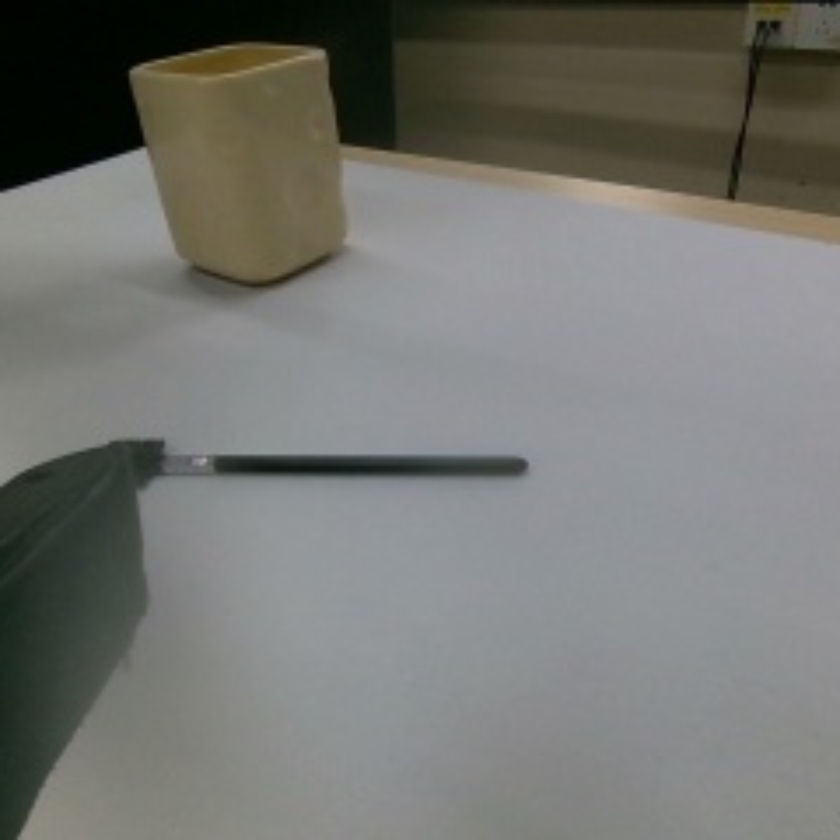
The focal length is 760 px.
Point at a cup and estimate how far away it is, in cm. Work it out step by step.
Location: (239, 162)
Opposite edges: (160, 183), (337, 144)
Size in pixels = sqrt((337 - 160)**2 + (183 - 144)**2) = 181 px
True size ~ 9.7 cm
Depth = focal length * true size / size in pixels = 760 * 9.7 / 181 = 40.7 cm
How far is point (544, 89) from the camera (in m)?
1.588
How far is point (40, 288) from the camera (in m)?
0.438
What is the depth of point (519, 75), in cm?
160.1
